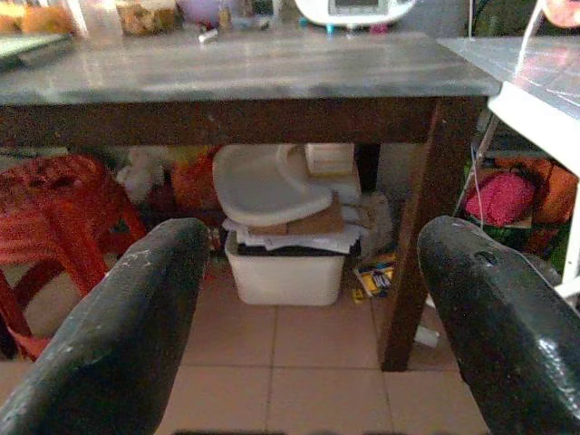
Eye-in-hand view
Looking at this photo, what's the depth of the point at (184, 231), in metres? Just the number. 0.089
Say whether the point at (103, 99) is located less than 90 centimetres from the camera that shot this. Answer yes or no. Yes.
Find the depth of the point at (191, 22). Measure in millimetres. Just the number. 862
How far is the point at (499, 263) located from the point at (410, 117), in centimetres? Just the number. 46.3
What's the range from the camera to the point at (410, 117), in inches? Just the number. 19.5
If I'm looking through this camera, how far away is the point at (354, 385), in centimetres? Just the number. 88.1
